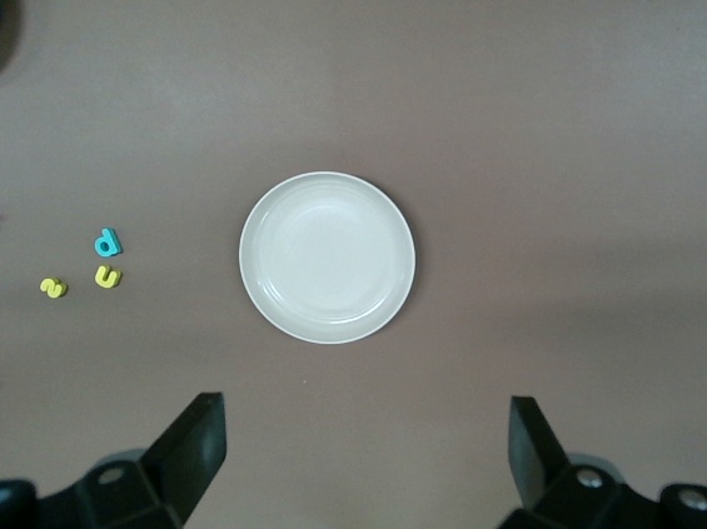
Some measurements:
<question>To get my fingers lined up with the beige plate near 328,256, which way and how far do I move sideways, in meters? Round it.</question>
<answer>About 0.07 meters left, I think.</answer>
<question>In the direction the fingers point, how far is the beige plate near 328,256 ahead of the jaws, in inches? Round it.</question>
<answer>16 inches along the approach axis.</answer>
